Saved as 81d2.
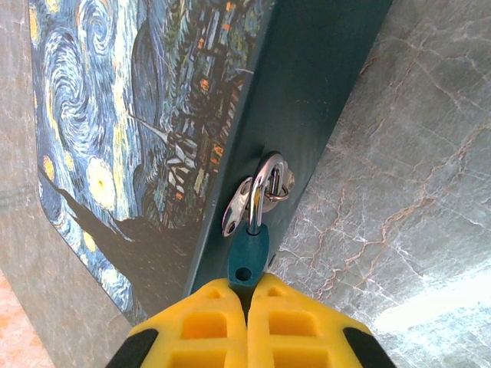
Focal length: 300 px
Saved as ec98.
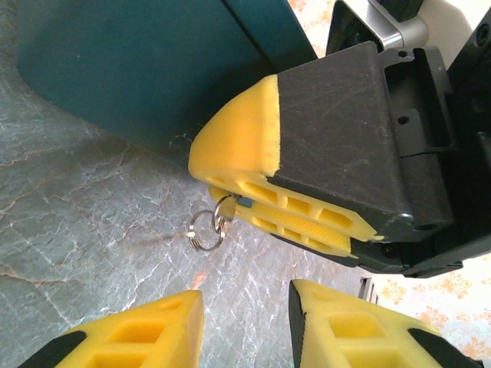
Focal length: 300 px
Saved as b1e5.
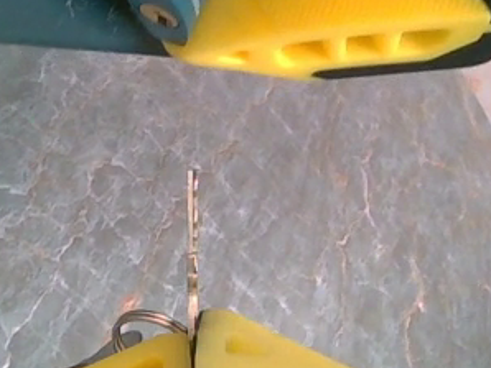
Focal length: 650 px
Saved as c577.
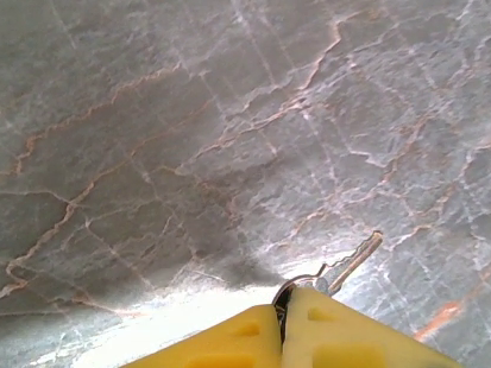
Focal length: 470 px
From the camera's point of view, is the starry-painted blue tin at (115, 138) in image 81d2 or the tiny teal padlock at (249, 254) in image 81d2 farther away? The starry-painted blue tin
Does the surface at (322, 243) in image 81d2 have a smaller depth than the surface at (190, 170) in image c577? No
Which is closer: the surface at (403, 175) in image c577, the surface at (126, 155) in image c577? The surface at (126, 155) in image c577
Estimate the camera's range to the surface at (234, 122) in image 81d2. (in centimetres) 7.4 cm
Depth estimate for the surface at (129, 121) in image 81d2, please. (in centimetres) 10.2 cm
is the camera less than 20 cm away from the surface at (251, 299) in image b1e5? No
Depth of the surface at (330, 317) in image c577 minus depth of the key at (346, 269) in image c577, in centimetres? -4.9 cm
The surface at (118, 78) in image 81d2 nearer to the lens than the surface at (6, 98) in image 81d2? Yes
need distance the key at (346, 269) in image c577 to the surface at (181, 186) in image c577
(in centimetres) 5.3 cm
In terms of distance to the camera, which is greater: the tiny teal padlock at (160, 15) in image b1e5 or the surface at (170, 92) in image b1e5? The surface at (170, 92) in image b1e5
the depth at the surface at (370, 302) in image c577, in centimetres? 13.7 cm
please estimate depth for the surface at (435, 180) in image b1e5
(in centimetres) 50.9 cm
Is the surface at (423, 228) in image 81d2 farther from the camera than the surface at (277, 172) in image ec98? Yes
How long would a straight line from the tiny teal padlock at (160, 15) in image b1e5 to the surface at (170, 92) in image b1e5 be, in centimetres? 18.2 cm
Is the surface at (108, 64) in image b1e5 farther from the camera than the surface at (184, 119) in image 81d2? Yes
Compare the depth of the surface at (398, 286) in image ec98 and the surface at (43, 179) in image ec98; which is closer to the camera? The surface at (43, 179) in image ec98
